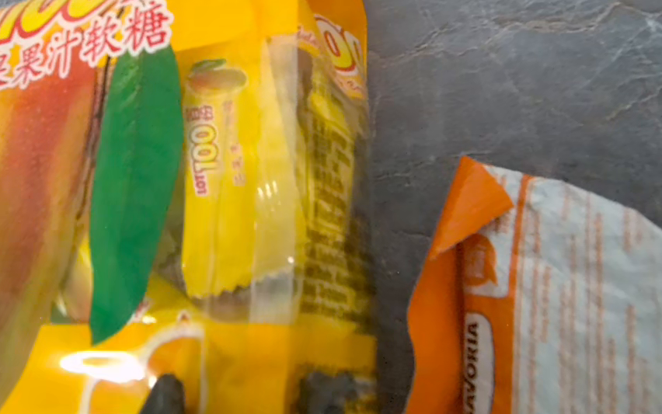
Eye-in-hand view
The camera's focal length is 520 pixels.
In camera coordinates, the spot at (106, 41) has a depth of 10.9cm.
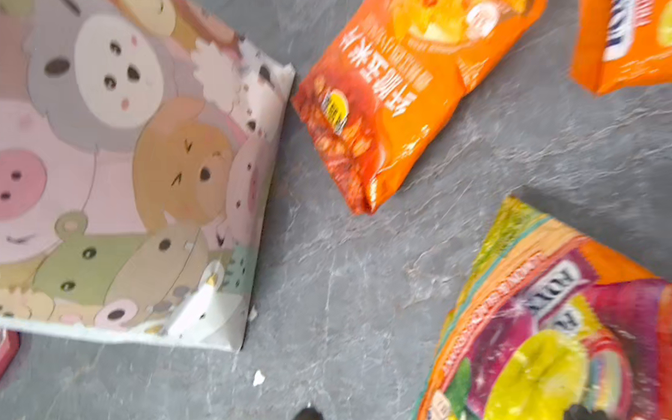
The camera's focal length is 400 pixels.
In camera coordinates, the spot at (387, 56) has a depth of 24.8cm.
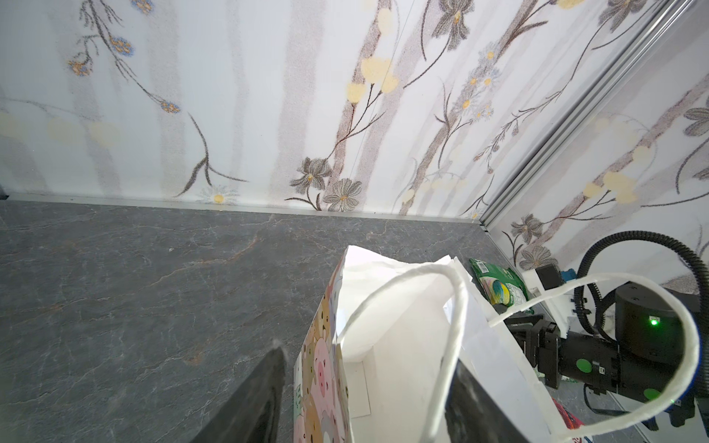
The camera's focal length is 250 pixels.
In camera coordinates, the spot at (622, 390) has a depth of 28.4cm.
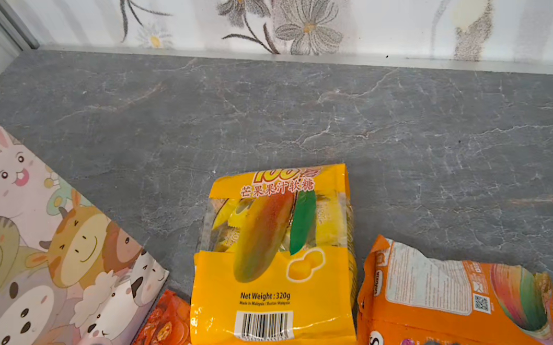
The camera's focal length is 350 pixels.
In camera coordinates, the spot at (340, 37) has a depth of 51.8cm.
